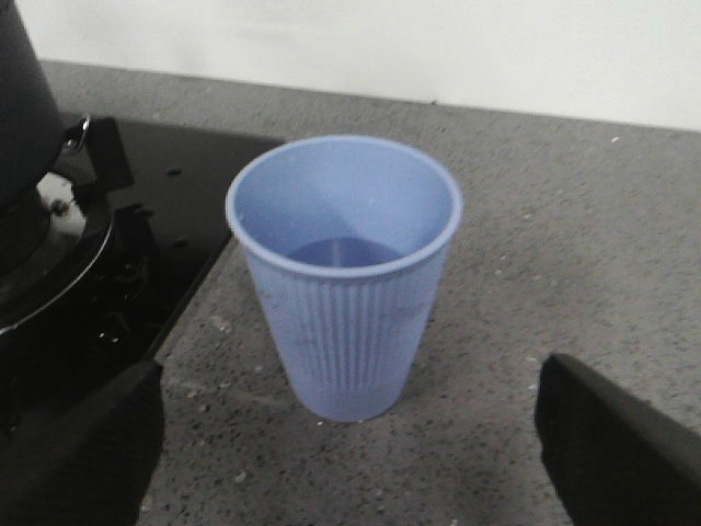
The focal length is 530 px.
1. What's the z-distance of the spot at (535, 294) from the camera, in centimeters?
Somewhere near 30.6 centimeters.
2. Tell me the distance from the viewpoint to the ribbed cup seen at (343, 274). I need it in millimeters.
It's roughly 162 millimeters from the lens.
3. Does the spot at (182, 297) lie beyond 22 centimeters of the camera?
yes
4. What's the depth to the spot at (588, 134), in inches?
That's 17.1 inches.
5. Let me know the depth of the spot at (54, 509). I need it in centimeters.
It's about 6.8 centimeters away.
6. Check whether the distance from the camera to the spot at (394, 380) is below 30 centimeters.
yes
